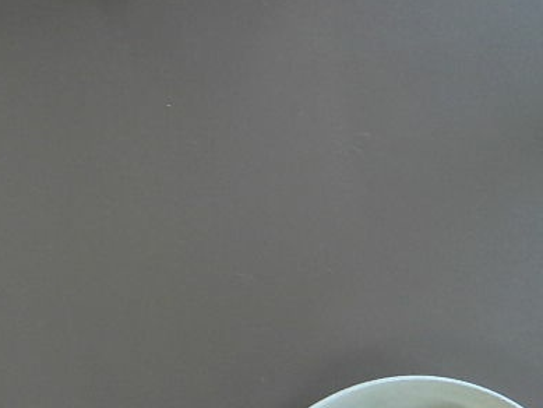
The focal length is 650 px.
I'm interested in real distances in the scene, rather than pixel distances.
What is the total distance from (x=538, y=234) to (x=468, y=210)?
0.134ft

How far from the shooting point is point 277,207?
34.7 cm

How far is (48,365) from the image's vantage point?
316 millimetres

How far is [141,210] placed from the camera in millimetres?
337

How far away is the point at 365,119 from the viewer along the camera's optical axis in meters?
0.363

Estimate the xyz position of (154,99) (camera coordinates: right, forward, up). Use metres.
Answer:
(-0.063, 0.348, 0.056)

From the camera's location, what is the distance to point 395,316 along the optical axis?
0.346m

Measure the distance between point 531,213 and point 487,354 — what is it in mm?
82

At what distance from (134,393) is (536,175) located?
248 millimetres

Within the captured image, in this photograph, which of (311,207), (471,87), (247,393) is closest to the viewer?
(247,393)

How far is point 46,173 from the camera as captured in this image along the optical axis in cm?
33.3

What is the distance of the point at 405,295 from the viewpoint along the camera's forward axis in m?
0.349

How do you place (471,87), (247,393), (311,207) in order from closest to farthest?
(247,393) → (311,207) → (471,87)

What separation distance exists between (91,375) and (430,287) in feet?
0.600

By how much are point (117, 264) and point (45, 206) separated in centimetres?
4.8

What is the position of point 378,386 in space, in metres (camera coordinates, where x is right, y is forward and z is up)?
(0.051, 0.311, -0.087)

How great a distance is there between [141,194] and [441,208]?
162 mm

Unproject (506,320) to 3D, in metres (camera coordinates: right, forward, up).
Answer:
(0.125, 0.354, -0.063)

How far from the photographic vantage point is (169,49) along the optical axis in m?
0.355

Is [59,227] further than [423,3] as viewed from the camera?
No

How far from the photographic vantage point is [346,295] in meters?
0.344

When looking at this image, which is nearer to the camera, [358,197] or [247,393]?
[247,393]
